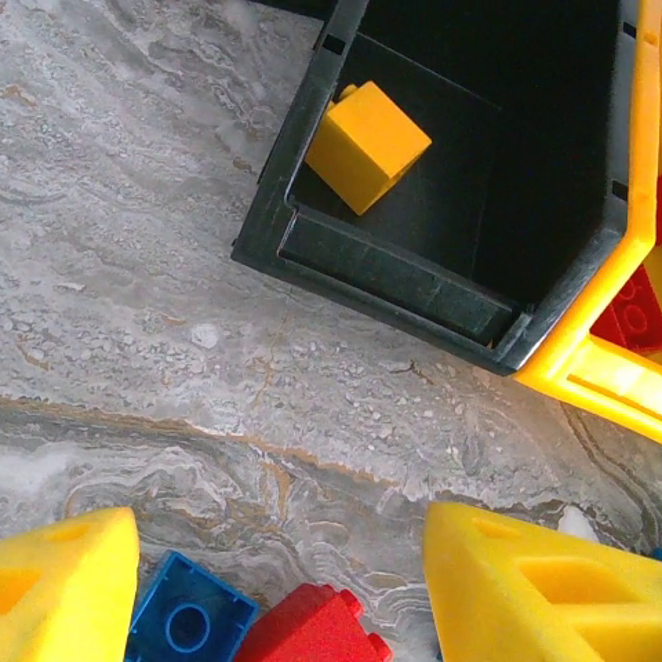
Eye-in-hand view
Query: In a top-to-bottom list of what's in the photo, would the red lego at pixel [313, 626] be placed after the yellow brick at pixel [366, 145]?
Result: yes
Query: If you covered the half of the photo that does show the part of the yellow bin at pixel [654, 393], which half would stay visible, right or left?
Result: left
